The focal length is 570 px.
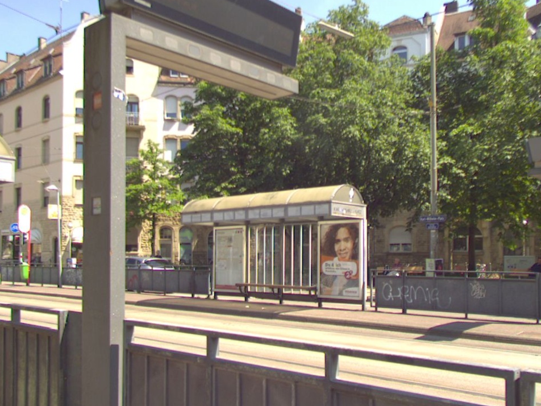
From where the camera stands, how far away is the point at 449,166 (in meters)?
24.1

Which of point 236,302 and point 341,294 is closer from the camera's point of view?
point 341,294

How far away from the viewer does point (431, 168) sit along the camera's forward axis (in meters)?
25.1

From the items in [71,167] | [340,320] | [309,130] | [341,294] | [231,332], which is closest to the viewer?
[231,332]

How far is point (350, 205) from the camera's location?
13.0 metres

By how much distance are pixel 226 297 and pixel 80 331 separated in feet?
19.2

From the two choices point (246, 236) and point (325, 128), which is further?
point (325, 128)

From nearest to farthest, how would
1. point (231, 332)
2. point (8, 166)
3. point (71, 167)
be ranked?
point (8, 166), point (231, 332), point (71, 167)

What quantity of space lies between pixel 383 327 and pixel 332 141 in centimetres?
1396

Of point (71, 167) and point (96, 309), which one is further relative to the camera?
point (71, 167)

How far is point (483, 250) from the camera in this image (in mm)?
45332

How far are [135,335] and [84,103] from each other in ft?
25.4

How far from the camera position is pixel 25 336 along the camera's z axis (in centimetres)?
1031

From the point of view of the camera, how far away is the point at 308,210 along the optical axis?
12874mm

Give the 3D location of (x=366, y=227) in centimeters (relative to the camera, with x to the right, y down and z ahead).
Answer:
(226, 56, 1343)

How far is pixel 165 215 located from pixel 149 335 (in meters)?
30.5

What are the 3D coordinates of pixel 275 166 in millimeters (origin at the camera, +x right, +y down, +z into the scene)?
(231, -1665, 26866)

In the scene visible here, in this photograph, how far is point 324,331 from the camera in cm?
1110

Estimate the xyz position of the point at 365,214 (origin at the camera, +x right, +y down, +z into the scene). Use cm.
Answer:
(224, 27, 1346)

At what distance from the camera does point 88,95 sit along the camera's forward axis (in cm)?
339

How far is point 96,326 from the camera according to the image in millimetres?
11807

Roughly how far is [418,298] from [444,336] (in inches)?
97.6

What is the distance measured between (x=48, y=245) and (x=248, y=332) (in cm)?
3808
